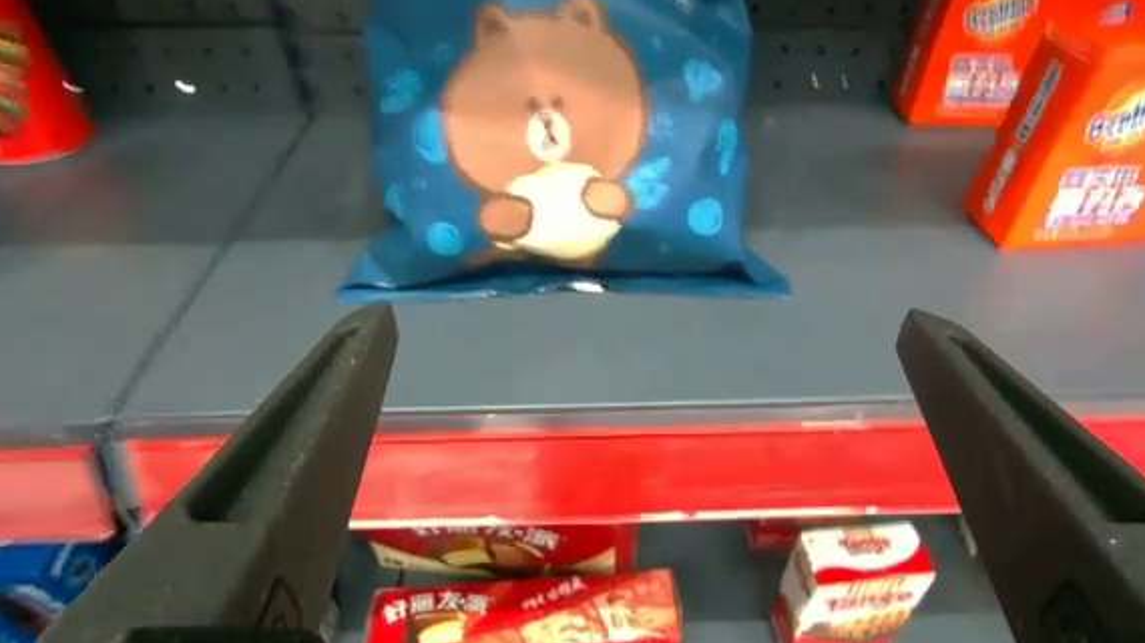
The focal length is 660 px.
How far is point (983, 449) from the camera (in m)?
0.098
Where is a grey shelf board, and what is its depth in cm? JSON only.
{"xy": [1115, 322], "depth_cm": 30.9}
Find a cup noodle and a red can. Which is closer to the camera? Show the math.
Cup noodle: pixel (860, 567), depth ≈ 52.9 cm
Red can: pixel (27, 115), depth ≈ 40.2 cm
Depths: 40.2 < 52.9
Closer to the camera: red can
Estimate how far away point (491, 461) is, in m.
0.264
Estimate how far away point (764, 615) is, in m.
0.628
